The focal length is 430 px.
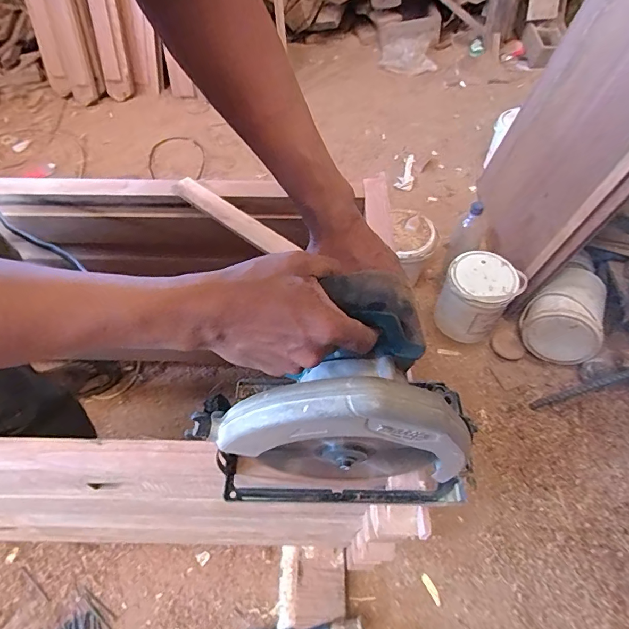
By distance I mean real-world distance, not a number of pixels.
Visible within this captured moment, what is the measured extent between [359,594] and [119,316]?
0.932m

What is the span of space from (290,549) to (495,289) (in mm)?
825

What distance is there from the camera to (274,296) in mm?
280

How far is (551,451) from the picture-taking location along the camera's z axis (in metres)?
1.114

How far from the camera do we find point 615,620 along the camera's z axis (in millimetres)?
916

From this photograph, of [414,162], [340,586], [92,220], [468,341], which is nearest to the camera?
[92,220]

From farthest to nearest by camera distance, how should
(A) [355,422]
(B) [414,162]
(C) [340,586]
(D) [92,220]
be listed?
(B) [414,162], (C) [340,586], (D) [92,220], (A) [355,422]

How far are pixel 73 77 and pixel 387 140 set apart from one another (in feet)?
5.253

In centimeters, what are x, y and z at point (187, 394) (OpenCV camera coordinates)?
(-35.5, 22.3, 119.6)

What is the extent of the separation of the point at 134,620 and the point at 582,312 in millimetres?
1294

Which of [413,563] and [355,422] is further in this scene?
[413,563]

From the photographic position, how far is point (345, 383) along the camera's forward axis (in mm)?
282

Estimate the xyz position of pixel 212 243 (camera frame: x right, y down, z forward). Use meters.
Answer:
(-0.174, -0.120, 0.725)

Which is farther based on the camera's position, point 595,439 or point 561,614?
point 595,439

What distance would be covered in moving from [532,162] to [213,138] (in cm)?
132.8

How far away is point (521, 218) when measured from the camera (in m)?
1.373

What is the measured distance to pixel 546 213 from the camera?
4.144ft

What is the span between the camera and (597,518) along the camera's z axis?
1028mm

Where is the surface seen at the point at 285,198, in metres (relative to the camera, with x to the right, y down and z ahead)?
(-0.047, -0.190, 0.699)

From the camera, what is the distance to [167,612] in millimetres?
912

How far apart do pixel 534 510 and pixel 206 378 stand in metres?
0.917

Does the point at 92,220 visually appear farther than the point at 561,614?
No

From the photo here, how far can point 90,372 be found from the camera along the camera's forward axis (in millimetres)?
1200
